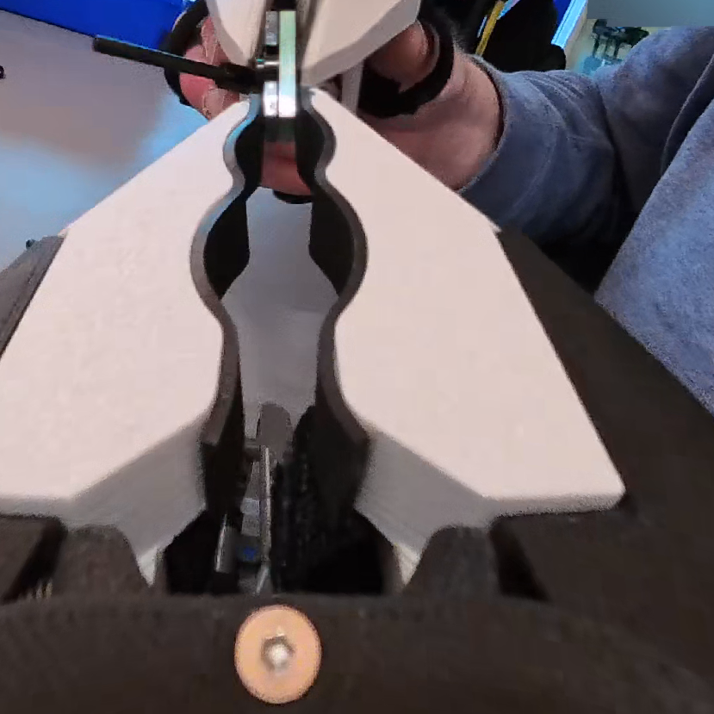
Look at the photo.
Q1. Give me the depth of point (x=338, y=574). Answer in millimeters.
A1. 231 mm.

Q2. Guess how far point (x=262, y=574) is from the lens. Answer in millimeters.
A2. 230 mm.

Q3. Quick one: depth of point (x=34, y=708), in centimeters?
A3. 5.2 cm.

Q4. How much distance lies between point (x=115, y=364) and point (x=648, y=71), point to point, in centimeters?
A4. 39.2 cm.

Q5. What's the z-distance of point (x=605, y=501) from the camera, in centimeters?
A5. 7.2 cm.

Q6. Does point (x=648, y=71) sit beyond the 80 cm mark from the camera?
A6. No.

